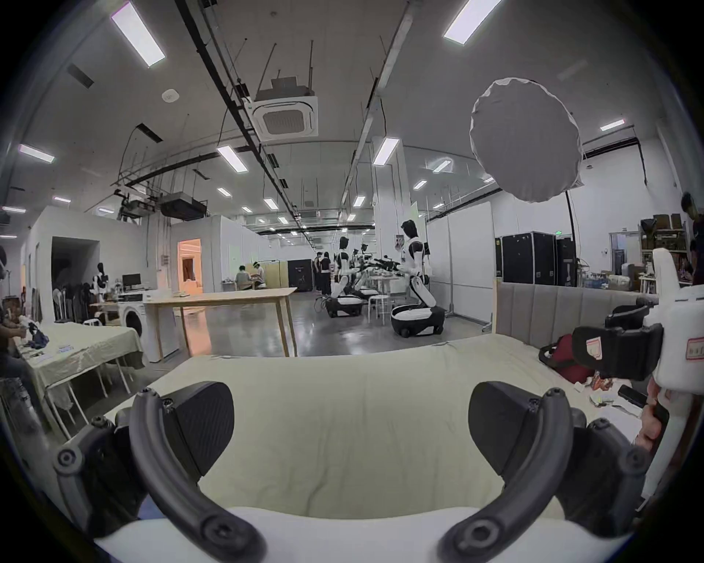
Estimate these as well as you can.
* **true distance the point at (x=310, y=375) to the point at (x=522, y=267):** 4.3 m
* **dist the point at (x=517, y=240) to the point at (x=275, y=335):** 4.9 m
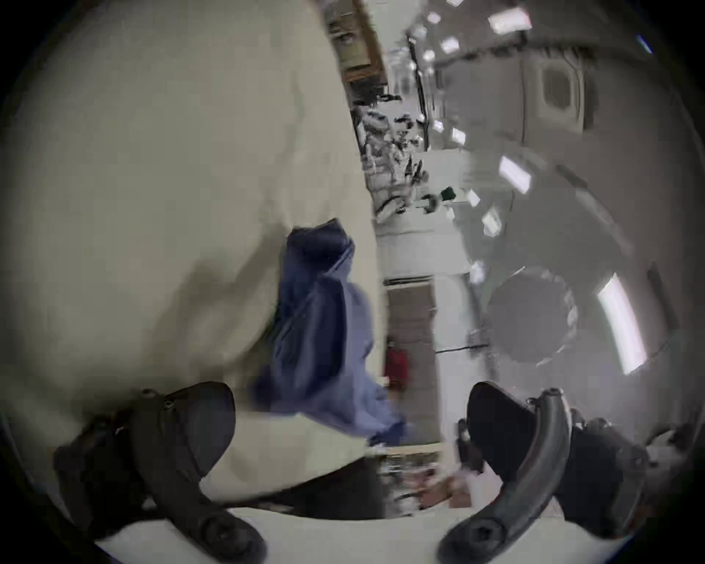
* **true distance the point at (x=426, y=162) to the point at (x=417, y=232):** 3.0 m
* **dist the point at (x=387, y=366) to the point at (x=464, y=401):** 5.7 m
